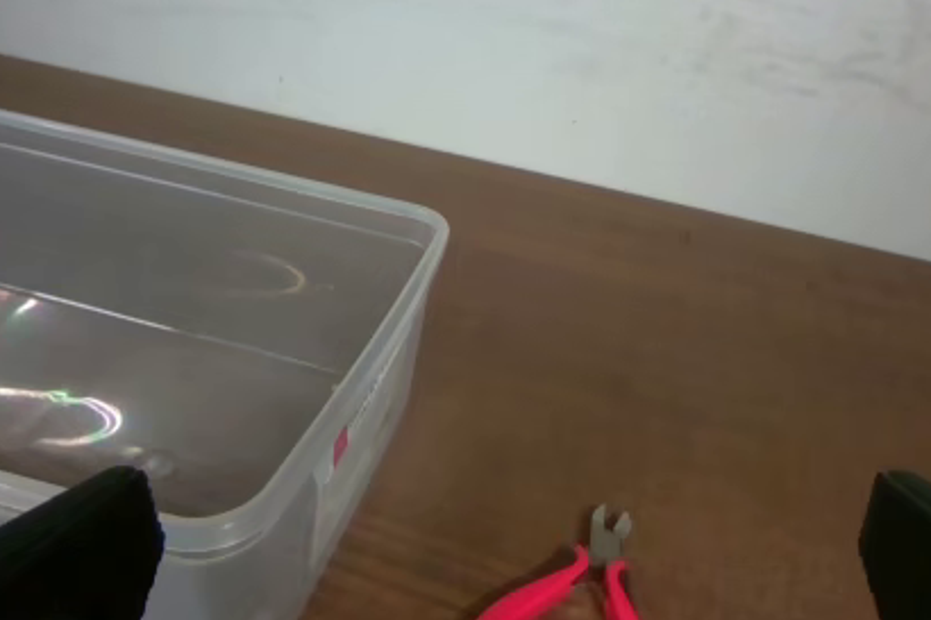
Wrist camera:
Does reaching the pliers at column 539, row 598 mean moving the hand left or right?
Right.
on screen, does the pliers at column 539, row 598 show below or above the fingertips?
Below.
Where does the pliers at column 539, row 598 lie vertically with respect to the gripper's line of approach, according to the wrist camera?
16.9 cm down.
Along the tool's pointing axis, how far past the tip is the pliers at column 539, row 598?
~12.4 cm.
